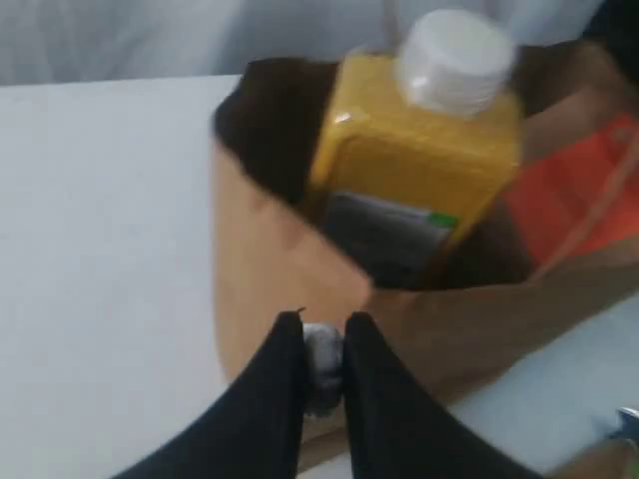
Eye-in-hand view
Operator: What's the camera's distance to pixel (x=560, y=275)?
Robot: 0.190m.
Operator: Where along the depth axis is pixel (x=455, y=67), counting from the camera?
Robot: 0.171m.
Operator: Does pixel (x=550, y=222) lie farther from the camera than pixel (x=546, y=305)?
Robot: Yep.
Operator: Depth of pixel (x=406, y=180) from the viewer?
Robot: 0.200m.
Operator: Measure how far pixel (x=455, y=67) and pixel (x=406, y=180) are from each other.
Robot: 0.048m.
